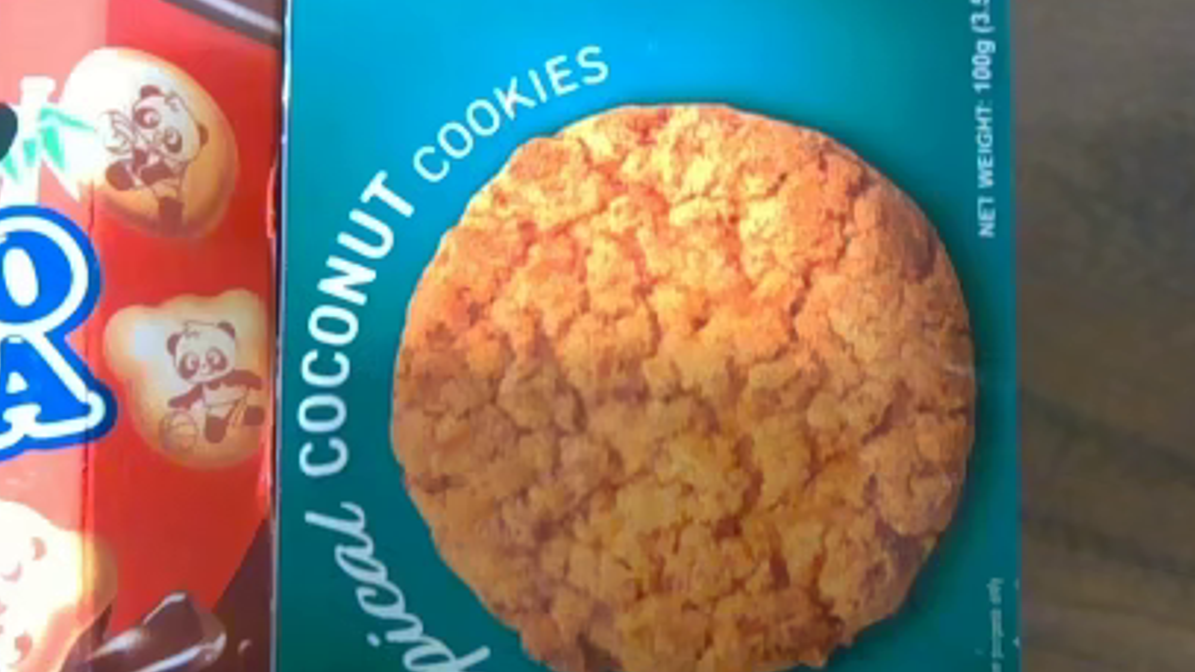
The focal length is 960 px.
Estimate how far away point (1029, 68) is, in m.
0.143
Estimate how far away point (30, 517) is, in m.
0.103
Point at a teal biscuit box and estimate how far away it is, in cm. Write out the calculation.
Pixel: (647, 667)
Opposite edges: (280, 446), (1014, 446)
Size in the image = 1014 - 280 = 734 px
True size: about 7.6 cm
Distance = focal length * true size / size in the image = 960 * 7.6 / 734 = 9.9 cm
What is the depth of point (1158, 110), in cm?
14.2
